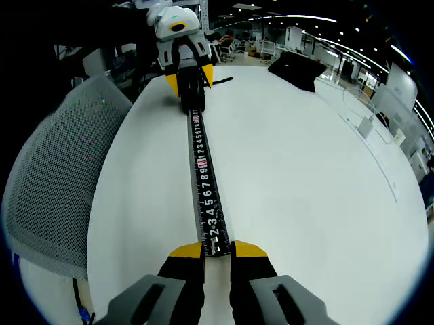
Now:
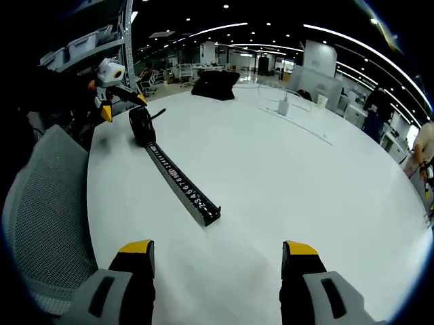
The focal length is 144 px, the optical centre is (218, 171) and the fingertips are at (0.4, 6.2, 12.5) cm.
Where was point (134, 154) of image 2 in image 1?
[174, 120]
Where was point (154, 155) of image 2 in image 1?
[192, 128]
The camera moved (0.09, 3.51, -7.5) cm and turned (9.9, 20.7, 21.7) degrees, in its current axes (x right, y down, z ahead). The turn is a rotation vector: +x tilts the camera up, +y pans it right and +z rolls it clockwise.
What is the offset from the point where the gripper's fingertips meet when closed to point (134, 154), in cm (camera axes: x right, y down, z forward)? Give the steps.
Same point in image 1: (174, 120)
Lens distortion: too large to triangulate
Depth ≈ 28.0 cm
Right of the camera ≈ -18.8 cm
Down from the camera ≈ -3.8 cm
Offset = (right, down, depth) − fingertips = (-18.8, -3.8, 28.0) − (0.4, 6.2, 12.5) = (-19.2, -10.0, 15.5) cm
Is that point where the fingertips would close? no
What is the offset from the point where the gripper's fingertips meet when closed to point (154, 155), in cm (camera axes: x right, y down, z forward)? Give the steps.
Same point in image 1: (192, 128)
Lens distortion: too large to triangulate
Depth ≈ 25.9 cm
Right of the camera ≈ -12.4 cm
Down from the camera ≈ -3.2 cm
Offset = (right, down, depth) − fingertips = (-12.4, -3.2, 25.9) − (0.4, 6.2, 12.5) = (-12.8, -9.4, 13.4) cm
Is that point where the fingertips would close? no
